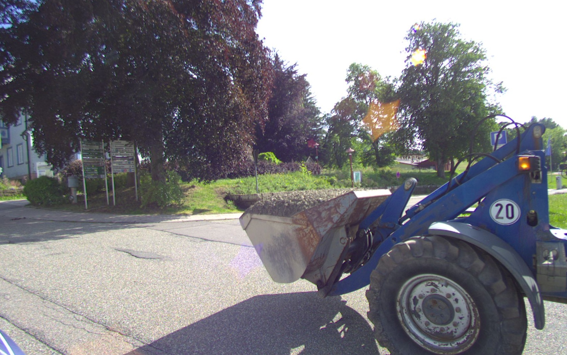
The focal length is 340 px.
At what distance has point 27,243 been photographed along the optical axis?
7484 millimetres

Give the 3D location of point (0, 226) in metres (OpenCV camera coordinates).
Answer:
(-8.62, 1.46, 9.93)

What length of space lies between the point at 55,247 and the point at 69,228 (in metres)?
2.90

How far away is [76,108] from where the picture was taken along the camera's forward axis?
11333 mm

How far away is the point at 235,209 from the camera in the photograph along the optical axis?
14623 mm

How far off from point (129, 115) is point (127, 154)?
6.17 metres

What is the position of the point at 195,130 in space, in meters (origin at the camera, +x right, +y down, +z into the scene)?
(-3.58, -1.86, 13.49)

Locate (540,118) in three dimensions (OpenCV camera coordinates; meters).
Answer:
(2.09, -0.47, 2.81)

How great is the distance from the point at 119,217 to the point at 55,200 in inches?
164

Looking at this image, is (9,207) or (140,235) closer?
(140,235)

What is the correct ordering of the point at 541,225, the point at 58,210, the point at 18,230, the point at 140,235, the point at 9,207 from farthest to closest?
the point at 9,207, the point at 58,210, the point at 18,230, the point at 140,235, the point at 541,225

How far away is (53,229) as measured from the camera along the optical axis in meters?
9.40

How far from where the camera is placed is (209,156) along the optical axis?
13.4 m

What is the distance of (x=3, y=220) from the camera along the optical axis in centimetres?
1142

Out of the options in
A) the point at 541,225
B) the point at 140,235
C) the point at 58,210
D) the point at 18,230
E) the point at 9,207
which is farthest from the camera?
the point at 9,207

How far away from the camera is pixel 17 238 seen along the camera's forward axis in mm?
8098

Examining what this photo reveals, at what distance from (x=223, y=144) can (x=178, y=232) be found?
16.5 feet

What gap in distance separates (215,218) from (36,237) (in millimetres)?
5674

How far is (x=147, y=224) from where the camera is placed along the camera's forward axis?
36.5ft

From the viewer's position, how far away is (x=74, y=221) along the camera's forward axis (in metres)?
11.0

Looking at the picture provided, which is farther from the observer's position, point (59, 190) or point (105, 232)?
point (59, 190)

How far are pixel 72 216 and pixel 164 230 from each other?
5.23 metres

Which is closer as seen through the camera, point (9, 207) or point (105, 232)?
point (105, 232)
